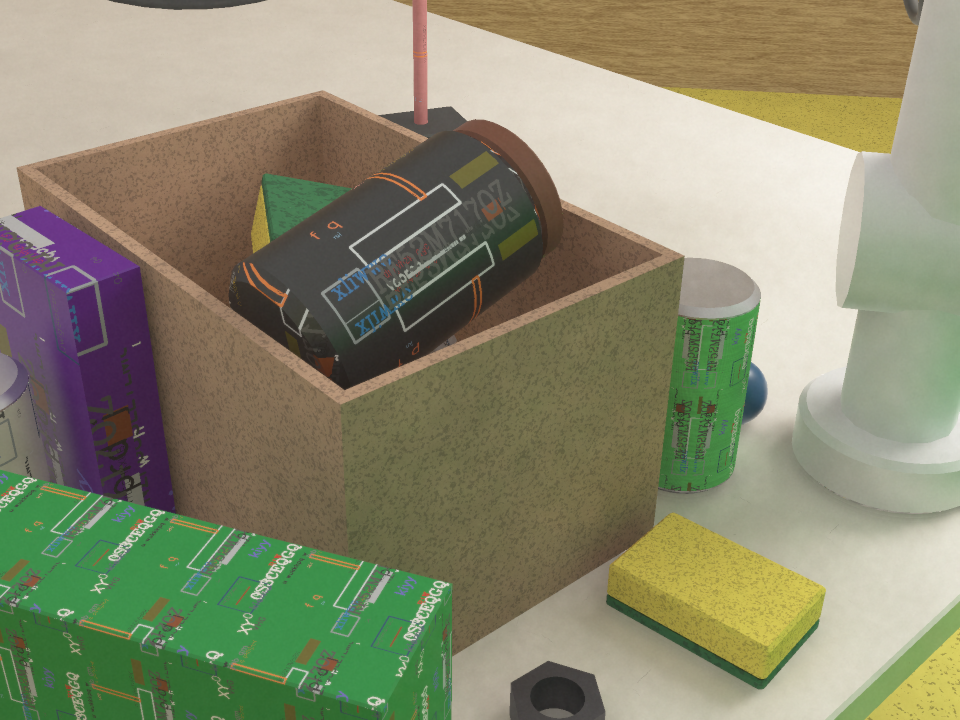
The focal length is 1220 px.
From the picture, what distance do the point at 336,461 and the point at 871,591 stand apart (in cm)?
30.9

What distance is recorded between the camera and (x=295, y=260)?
1.691 ft

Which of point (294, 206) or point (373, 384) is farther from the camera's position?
point (294, 206)

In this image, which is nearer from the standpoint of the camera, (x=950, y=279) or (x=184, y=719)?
(x=184, y=719)

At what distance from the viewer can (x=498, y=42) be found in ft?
4.68

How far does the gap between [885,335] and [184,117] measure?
77.6cm

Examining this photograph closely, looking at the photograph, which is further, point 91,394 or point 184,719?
point 91,394

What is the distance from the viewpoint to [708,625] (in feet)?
1.89

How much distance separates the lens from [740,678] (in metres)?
0.58

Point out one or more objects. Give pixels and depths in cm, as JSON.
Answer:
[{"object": "jar", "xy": [404, 255], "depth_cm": 52.6}, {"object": "box", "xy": [84, 358], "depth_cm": 56.2}]

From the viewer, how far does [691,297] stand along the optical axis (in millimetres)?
645

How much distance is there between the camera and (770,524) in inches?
26.67

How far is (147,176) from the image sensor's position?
2.315 feet

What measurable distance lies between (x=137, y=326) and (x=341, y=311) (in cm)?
12.4

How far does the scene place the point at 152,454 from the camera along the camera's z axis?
0.61 meters

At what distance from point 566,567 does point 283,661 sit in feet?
0.91

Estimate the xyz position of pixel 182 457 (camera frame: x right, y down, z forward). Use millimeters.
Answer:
(-150, 49, 615)

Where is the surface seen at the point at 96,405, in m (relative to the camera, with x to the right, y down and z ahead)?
(-0.181, 0.022, 0.577)
